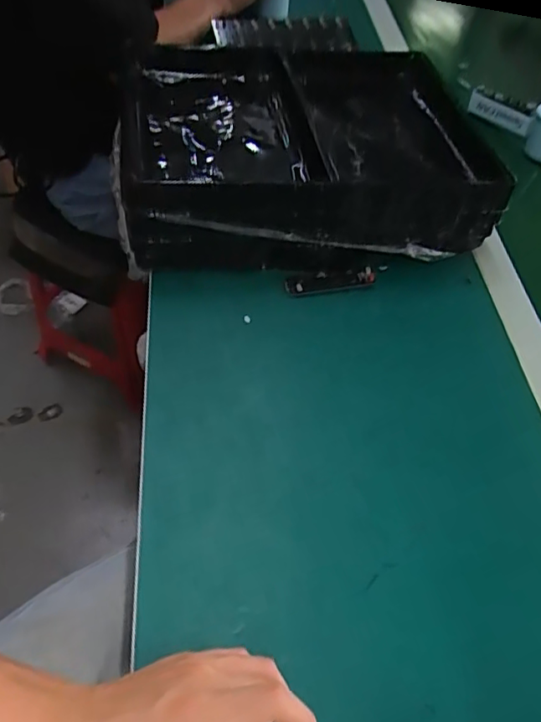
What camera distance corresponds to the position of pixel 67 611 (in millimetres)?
523

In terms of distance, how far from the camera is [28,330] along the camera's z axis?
1.408 meters

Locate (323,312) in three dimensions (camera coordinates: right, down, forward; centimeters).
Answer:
(5.1, -4.6, 52.6)

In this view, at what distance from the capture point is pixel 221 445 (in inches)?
17.20

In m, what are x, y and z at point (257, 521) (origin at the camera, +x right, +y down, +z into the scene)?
(-0.010, 0.118, 0.406)

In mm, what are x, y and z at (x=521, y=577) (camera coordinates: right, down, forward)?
(179, 154, 391)

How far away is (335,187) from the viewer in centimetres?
49.0

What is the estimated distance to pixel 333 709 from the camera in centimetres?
34.5

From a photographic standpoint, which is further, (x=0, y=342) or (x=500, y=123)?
(x=0, y=342)

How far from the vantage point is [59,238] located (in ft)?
3.106

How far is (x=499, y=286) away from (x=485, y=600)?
0.324 metres

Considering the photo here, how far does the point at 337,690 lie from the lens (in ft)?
1.148

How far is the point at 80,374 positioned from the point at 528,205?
3.093ft

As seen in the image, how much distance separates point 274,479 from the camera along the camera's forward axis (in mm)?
429

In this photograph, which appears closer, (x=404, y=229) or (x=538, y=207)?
(x=404, y=229)

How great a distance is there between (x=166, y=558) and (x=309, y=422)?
6.18 inches

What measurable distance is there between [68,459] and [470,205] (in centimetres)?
95.3

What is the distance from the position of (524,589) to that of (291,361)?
0.251 meters

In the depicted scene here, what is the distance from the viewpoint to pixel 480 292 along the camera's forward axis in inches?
22.13

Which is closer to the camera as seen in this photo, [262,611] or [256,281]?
[262,611]

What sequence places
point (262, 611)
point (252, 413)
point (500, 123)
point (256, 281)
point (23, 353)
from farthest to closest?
point (23, 353), point (500, 123), point (256, 281), point (252, 413), point (262, 611)

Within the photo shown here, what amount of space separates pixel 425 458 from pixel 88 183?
67.1cm

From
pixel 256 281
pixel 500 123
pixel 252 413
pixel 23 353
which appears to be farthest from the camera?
pixel 23 353
